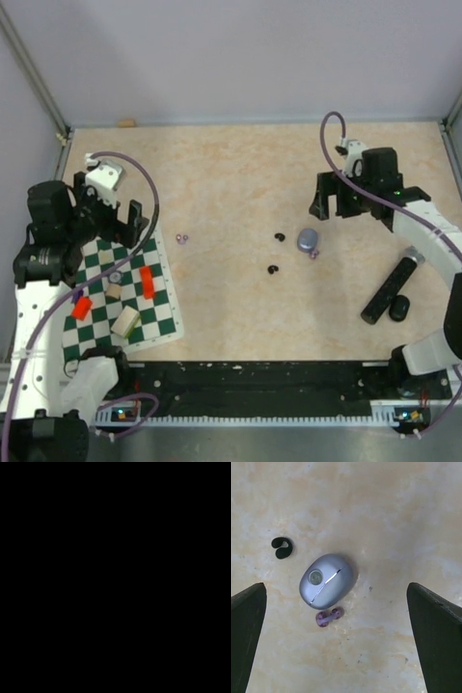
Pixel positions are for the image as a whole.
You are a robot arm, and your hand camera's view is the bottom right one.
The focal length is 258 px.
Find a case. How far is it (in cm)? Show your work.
Position in the image: (336, 588)
Edge pixels: (303, 599), (349, 562)
Span in pixels = √((349 - 303)² + (599 - 562)²) = 59 px
Actual span ≈ 6.3 cm
Distance from the camera = focal length × actual span / span in pixels = 258 × 6.3 / 59 = 27.5 cm
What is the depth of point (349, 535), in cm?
28.9
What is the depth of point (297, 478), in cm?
30.6
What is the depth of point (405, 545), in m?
0.27
